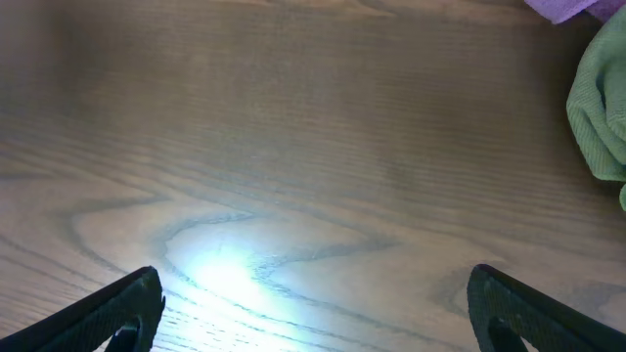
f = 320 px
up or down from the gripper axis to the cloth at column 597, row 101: Up.
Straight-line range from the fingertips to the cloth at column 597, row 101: 24.0 cm.
